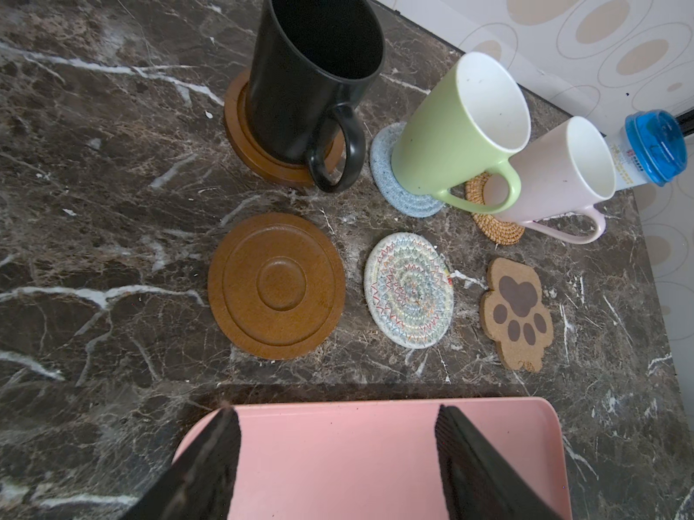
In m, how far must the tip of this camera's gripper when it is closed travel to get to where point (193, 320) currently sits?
0.153

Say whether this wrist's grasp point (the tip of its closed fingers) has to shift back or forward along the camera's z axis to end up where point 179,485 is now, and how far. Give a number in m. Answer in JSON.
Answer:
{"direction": "back", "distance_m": 0.033}

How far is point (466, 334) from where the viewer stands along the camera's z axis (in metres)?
0.316

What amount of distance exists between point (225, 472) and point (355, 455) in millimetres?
180

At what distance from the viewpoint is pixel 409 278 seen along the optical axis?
290 millimetres

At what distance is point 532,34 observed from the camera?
0.450 m

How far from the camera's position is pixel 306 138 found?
224mm

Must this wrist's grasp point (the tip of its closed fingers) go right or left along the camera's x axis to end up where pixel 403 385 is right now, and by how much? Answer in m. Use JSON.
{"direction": "right", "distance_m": 0.054}

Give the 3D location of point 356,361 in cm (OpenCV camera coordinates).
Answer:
(0.8, 8.2, 25.4)

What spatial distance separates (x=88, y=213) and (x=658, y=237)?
89.3 centimetres

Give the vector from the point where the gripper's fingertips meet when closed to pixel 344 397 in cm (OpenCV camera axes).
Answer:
(0.1, 5.6, 14.7)

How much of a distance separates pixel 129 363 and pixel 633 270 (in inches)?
28.02

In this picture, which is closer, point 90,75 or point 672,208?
point 90,75

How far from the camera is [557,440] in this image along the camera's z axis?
1.067 ft

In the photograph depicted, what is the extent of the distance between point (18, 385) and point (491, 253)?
42.2 cm

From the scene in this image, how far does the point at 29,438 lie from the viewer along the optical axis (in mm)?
157

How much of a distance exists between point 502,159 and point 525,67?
0.388 meters

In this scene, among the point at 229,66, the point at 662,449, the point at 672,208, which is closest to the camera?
the point at 229,66

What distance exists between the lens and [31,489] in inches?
6.02

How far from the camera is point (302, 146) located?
233 mm

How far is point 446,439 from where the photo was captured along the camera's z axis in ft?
0.293

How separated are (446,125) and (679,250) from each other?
0.658 m

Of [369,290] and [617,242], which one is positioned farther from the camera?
[617,242]

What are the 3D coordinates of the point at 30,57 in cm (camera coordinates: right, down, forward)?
(-21.8, -13.1, 19.3)

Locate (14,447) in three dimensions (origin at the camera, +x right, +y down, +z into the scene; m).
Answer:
(-0.182, 0.096, 0.153)

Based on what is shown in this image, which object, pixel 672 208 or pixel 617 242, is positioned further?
pixel 672 208

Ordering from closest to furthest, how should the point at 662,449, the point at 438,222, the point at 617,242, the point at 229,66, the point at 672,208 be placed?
the point at 229,66
the point at 438,222
the point at 662,449
the point at 617,242
the point at 672,208
